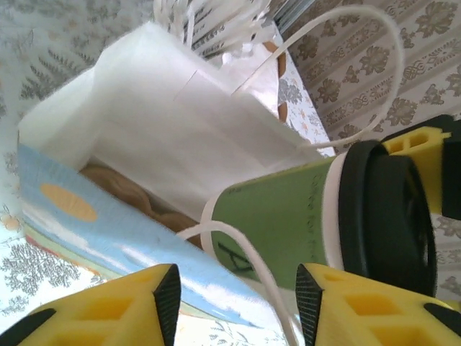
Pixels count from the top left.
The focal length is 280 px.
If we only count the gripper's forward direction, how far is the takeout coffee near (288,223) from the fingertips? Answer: 4.0 cm
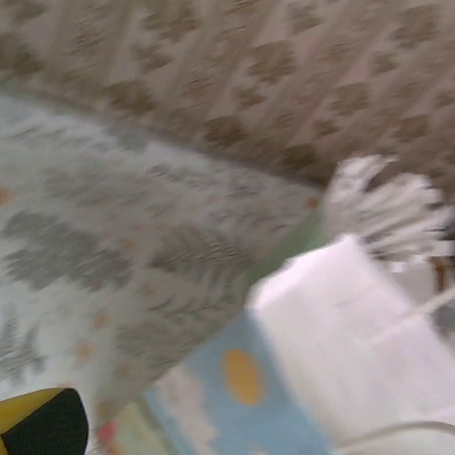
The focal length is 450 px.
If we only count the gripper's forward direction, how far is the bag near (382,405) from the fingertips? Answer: 18.3 cm
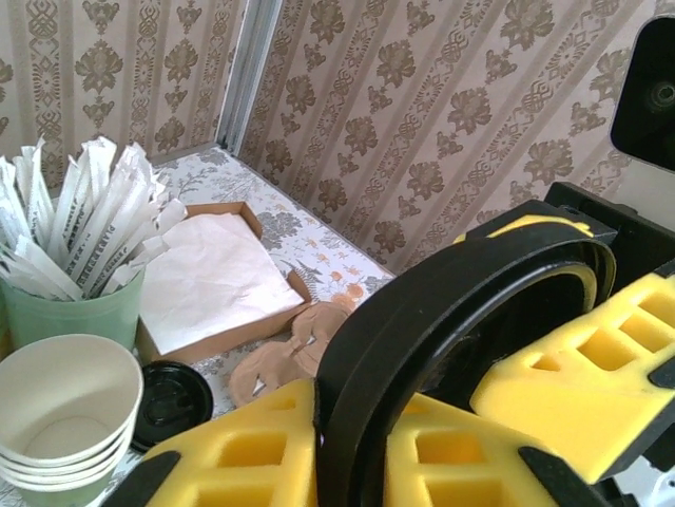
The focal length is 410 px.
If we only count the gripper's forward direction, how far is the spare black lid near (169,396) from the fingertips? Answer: 24.4 cm
